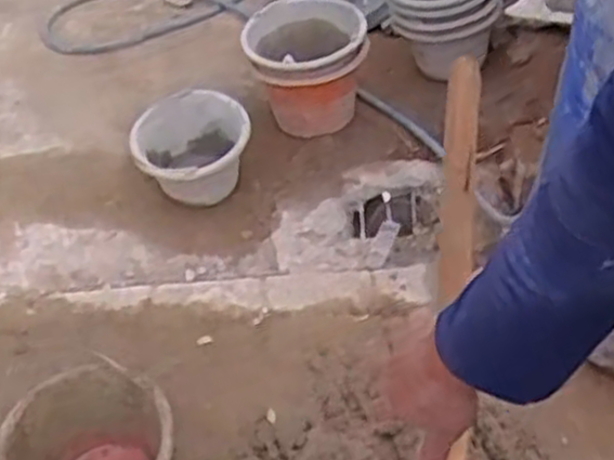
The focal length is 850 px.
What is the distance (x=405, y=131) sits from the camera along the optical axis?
194.4cm

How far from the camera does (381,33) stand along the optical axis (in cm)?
214.2

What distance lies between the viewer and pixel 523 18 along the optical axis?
2.016 meters

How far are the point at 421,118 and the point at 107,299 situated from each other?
82.3cm

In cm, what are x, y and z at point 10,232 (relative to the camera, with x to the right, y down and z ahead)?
(-62.6, 0.3, 182.0)

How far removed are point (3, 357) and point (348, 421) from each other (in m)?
0.633

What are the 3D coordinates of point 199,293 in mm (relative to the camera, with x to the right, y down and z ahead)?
(-203, 120, 1637)

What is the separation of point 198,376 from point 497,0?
3.598ft

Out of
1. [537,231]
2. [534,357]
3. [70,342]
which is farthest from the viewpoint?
[70,342]

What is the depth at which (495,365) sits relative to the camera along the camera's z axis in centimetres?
55.0

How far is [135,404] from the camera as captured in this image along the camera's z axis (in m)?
1.347

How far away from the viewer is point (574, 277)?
0.479 metres

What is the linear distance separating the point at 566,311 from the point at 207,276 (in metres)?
1.246

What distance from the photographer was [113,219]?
6.047 feet

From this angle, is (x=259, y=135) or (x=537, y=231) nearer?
(x=537, y=231)

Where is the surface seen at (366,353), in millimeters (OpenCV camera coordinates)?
(105, 214, 1508)

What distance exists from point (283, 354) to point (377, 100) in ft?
2.476

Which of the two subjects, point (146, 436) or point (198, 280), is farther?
point (198, 280)

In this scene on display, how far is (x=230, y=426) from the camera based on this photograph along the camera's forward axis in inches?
55.66

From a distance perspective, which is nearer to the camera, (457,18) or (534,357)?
(534,357)

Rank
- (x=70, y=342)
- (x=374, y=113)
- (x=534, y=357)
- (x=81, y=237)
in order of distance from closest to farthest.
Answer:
(x=534, y=357) → (x=70, y=342) → (x=81, y=237) → (x=374, y=113)

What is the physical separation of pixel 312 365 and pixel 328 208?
0.430 m

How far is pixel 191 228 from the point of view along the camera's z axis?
180.5 centimetres
